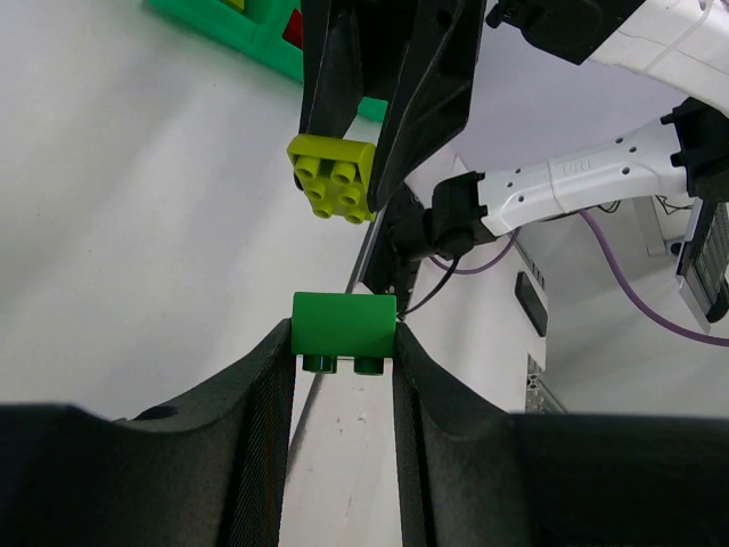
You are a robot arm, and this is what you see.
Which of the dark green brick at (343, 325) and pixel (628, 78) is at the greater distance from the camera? pixel (628, 78)
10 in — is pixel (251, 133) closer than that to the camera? No.
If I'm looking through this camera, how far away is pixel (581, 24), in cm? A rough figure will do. 25
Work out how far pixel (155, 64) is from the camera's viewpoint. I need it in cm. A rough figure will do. 40
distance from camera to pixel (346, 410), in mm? 484
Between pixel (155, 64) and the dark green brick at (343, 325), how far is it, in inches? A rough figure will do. 15
